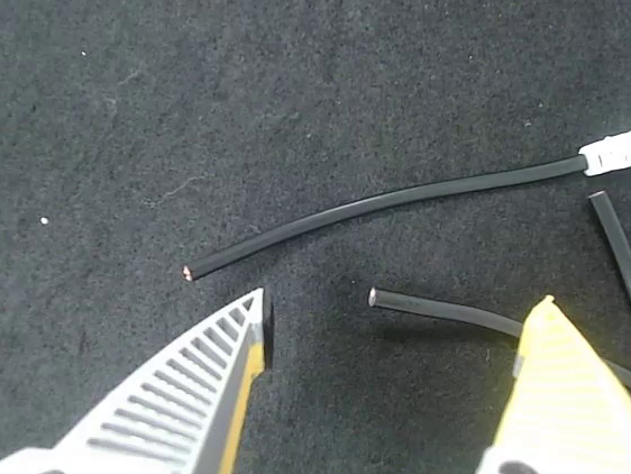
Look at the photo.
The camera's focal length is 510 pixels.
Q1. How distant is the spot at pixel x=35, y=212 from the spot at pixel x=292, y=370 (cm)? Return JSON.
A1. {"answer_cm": 9.4}

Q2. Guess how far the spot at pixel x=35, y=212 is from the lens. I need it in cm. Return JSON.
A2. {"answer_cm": 15.7}

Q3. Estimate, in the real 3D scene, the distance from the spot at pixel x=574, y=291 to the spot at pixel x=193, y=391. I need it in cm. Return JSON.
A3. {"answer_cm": 12.4}

